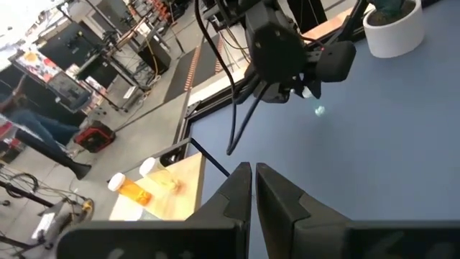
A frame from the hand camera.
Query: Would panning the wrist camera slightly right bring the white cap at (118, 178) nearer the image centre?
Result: no
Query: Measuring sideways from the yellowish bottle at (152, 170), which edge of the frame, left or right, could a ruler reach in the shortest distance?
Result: left
